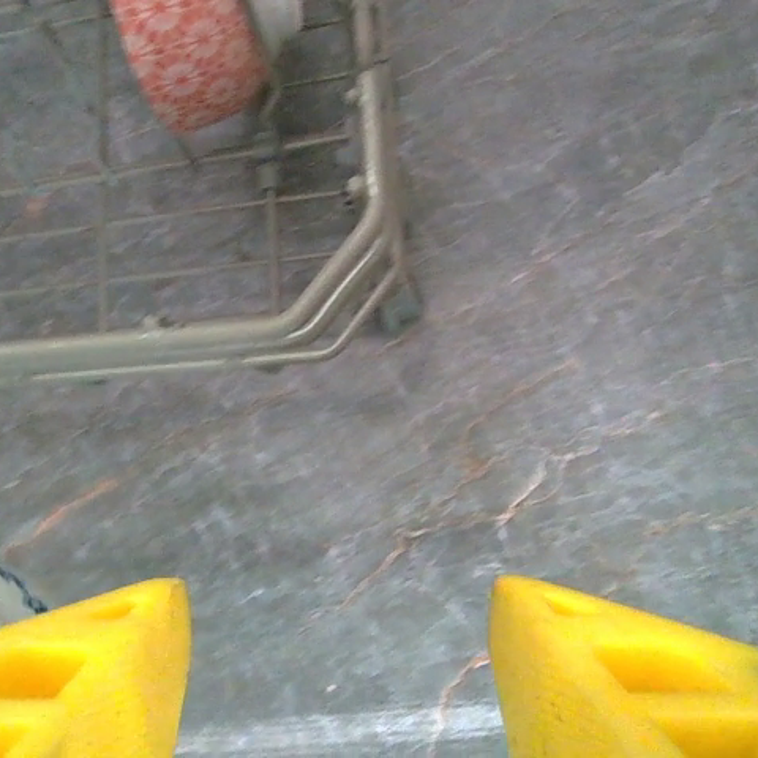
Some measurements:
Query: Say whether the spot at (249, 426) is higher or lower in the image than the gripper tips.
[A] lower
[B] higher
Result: [B]
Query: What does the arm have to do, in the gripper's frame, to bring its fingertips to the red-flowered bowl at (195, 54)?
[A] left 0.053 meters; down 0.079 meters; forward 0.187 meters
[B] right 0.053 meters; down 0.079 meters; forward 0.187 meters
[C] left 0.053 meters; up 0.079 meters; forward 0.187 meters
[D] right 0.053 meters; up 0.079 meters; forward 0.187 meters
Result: [C]
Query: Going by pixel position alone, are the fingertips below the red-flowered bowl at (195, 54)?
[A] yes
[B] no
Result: [A]
